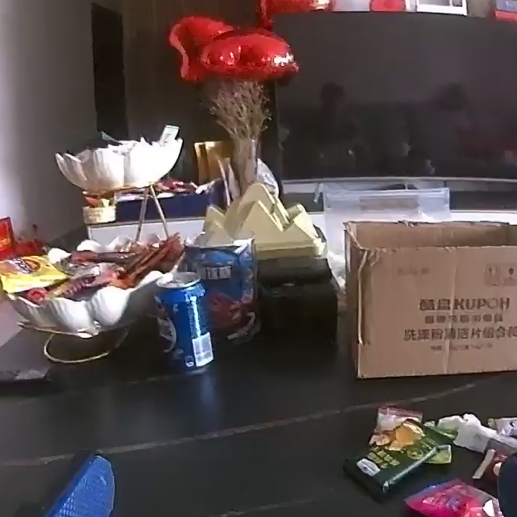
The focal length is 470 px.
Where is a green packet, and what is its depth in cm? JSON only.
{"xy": [397, 450], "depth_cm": 38.6}
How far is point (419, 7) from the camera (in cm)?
151.3
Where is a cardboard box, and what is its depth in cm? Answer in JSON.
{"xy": [456, 297], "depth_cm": 47.1}
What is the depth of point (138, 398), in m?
0.51
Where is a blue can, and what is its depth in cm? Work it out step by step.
Position in the image: (179, 297)
Edges: (158, 325), (208, 318)
Apparent span = sqrt((208 - 158)^2 + (325 - 318)^2) = 50 px
Actual span: about 5.9 cm
Distance from the camera = focal length * actual span / apparent span = 470 * 5.9 / 50 = 55.5 cm
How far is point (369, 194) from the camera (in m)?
0.69
